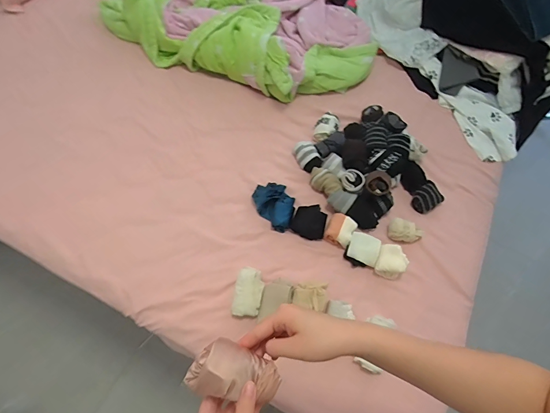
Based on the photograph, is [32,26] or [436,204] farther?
[32,26]

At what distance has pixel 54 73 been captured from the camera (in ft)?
3.289

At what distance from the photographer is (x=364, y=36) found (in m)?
1.071

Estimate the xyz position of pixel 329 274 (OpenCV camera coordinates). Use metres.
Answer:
(0.126, 0.157, 0.775)

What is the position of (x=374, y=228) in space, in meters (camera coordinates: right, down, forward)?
(0.246, 0.054, 0.832)

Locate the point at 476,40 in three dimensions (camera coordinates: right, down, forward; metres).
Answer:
(0.608, -0.500, 1.008)

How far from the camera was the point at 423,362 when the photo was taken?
1.118 feet

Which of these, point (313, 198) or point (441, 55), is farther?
point (441, 55)

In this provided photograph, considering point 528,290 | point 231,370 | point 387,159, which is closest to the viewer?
point 231,370

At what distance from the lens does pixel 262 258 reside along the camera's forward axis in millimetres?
800

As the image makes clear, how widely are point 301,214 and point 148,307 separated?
41.0cm

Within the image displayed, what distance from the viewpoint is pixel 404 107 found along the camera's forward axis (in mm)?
1011

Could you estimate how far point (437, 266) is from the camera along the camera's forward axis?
806 mm

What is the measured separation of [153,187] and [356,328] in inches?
26.13

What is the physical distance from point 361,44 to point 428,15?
0.742 feet

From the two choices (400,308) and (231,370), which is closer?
(231,370)

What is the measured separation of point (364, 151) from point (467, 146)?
351 millimetres

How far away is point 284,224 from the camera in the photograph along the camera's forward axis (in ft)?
2.709

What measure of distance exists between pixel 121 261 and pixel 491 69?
1.139 meters

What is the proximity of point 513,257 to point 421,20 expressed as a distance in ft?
3.553

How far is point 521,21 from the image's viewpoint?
899mm

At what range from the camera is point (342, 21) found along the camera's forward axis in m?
1.101

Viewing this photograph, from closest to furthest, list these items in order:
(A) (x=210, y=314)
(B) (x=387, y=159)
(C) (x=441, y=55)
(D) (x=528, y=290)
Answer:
(A) (x=210, y=314) < (B) (x=387, y=159) < (C) (x=441, y=55) < (D) (x=528, y=290)
